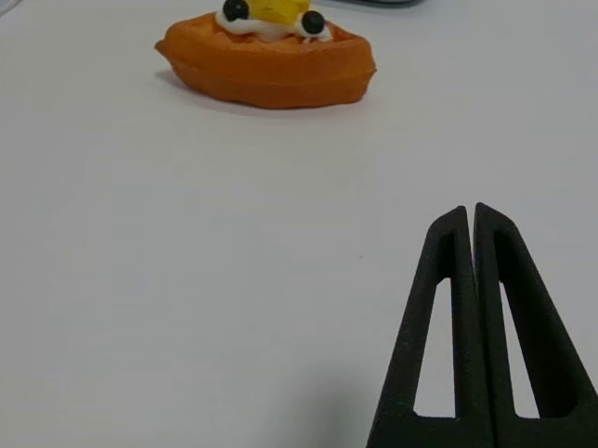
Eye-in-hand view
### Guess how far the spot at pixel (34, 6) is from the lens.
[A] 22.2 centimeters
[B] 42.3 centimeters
B

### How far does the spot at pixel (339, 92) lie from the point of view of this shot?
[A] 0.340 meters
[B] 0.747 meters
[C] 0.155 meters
A

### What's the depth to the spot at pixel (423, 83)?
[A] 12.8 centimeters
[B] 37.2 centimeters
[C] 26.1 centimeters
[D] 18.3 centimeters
B

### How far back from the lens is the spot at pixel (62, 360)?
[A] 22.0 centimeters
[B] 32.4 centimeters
A

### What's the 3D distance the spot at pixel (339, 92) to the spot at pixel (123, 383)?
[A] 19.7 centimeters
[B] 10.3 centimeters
A

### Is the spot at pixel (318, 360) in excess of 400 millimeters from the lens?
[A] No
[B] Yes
A

